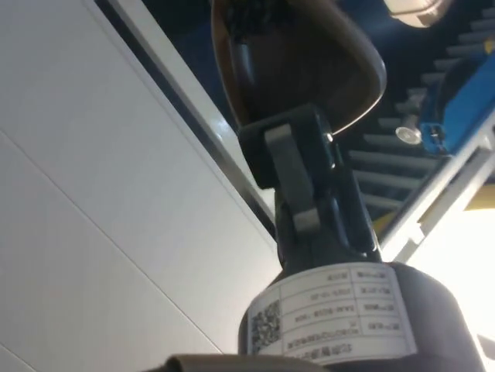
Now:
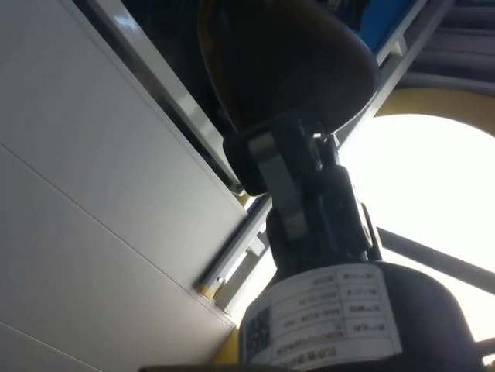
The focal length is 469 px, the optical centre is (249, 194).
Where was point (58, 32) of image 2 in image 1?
[149, 119]
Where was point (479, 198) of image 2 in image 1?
out of view
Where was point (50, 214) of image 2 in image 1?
[125, 287]
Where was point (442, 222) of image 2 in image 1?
out of view
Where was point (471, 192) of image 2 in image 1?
out of view
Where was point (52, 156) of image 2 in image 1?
[132, 231]
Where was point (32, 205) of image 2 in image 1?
[110, 277]
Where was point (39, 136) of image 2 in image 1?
[123, 211]
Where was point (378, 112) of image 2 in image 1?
[467, 206]
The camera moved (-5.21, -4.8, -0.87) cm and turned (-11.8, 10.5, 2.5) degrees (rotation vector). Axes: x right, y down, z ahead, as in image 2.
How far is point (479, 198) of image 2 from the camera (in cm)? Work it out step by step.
Match in image 1: out of view, so can't triangulate
Depth by eye ≈ 203.6 cm
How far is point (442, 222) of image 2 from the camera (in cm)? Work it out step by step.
Match in image 1: out of view, so can't triangulate
Depth by eye ≈ 212.9 cm
